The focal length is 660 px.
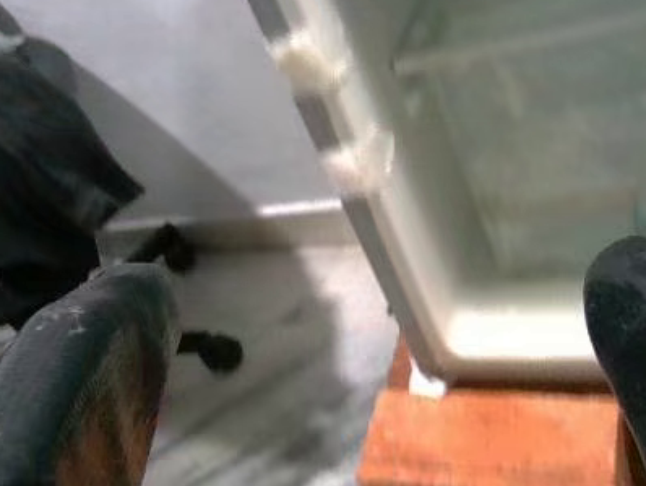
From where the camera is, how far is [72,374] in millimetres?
66

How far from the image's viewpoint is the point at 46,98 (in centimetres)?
77.5

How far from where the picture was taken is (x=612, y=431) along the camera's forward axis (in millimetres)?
515

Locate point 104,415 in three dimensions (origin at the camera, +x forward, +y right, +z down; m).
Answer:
(0.070, -0.023, 0.018)

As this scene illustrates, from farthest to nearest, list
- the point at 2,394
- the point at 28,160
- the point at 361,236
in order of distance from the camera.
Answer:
the point at 28,160, the point at 361,236, the point at 2,394

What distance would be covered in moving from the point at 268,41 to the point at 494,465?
14.66 inches

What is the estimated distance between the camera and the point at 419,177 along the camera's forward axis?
488 millimetres

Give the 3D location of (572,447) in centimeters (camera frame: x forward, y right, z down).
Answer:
(51.8, 19.8, 16.3)

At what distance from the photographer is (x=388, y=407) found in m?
0.62

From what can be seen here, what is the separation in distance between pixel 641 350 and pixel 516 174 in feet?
1.47

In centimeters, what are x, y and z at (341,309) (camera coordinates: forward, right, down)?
(103.6, 2.9, 10.5)

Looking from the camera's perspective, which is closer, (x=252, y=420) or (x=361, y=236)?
(x=361, y=236)

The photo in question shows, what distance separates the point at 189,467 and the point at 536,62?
28.42 inches

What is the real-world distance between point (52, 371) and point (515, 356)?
1.693 feet

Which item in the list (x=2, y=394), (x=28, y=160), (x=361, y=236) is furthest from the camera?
(x=28, y=160)

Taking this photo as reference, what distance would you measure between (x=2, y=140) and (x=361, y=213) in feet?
1.45

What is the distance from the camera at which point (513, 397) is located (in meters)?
0.57

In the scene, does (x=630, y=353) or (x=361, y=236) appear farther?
(x=361, y=236)

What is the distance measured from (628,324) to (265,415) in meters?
0.89

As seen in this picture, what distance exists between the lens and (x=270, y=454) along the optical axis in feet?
2.89

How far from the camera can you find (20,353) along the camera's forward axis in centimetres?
6.9

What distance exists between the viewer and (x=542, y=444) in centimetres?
52.9

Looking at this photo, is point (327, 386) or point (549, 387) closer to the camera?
point (549, 387)
